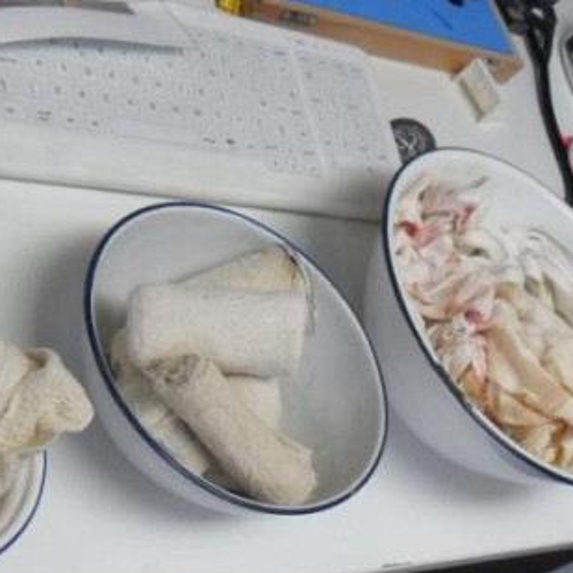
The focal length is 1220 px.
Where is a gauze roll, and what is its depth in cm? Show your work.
Pixel: (225, 318)
Edge pixels: (127, 329), (310, 306)
Size in pixels = sqrt((310 - 127)^2 + (329 - 306)^2) = 184 px
Real size ≈ 14.2 cm
Distance = focal length * real size / size in pixels = 1220 * 14.2 / 184 = 94.2 cm
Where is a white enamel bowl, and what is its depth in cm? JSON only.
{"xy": [449, 401], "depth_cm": 99.8}
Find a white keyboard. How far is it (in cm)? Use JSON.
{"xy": [188, 115], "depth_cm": 110.3}
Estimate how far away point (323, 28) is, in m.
1.278
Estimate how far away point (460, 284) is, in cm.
107.1
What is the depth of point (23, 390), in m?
0.832
